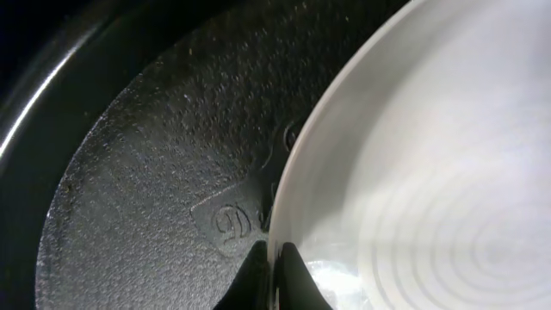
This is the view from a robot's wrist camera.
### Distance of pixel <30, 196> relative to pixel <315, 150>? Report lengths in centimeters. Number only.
9.8

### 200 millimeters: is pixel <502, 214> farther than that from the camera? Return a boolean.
False

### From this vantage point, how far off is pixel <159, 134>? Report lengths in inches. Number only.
3.6

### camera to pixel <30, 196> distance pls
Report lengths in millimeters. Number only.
94

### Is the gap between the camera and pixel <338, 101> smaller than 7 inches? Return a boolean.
True

